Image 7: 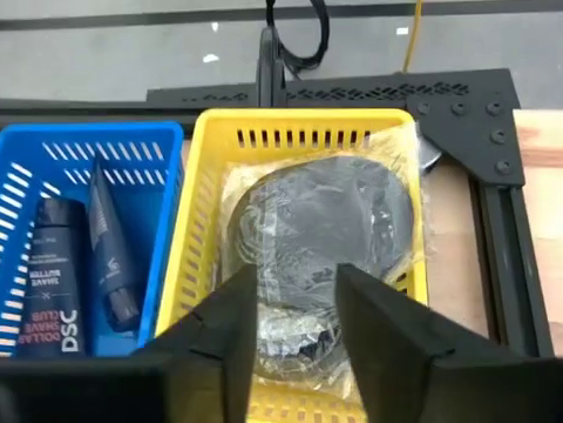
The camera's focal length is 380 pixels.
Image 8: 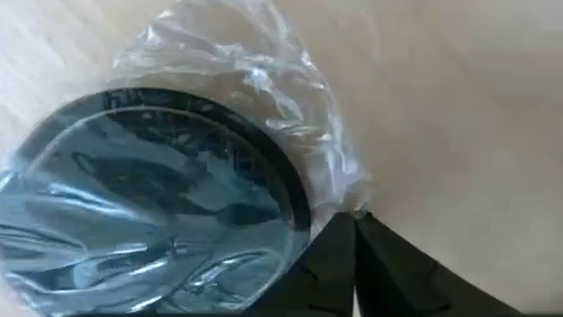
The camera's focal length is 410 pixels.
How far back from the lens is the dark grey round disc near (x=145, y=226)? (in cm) 11 cm
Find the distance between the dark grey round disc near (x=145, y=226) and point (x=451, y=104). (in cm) 8 cm
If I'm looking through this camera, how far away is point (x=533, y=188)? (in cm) 9 cm
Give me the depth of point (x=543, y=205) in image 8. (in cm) 9 cm
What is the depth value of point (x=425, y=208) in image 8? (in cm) 10 cm
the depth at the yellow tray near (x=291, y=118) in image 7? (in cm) 21 cm
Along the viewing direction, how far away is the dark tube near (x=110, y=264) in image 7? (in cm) 20 cm
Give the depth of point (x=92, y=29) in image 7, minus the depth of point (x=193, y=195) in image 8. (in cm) 144 cm
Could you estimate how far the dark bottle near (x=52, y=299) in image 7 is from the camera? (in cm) 21 cm
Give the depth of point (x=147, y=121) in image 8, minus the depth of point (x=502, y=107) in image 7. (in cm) -13 cm
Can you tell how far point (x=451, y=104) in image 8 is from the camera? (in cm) 9 cm
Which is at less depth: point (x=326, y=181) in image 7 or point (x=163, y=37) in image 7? point (x=326, y=181) in image 7
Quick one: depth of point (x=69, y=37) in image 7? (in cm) 155 cm
